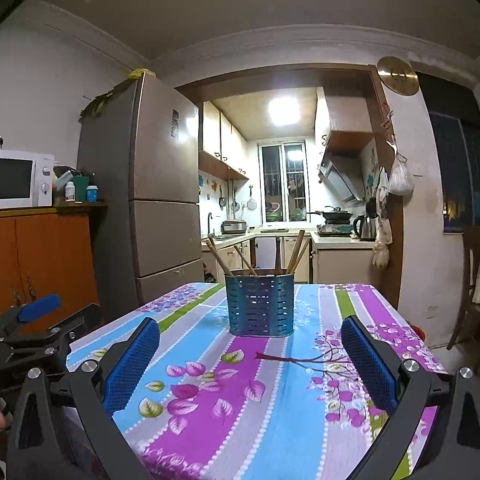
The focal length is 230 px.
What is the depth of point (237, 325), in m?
0.485
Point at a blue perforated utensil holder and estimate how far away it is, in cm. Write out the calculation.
Position in the image: (259, 302)
Edge pixels: (228, 302), (293, 302)
Size in pixels = 293 − 228 = 65 px
Actual size ≈ 14.1 cm
Depth = focal length × actual size ÷ size in pixels = 230 × 14.1 ÷ 65 = 49.9 cm
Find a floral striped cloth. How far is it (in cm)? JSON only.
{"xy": [220, 405], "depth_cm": 26.7}
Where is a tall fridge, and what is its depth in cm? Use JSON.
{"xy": [140, 148], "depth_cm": 87.9}
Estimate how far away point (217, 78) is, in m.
1.354
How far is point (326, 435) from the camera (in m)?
0.193
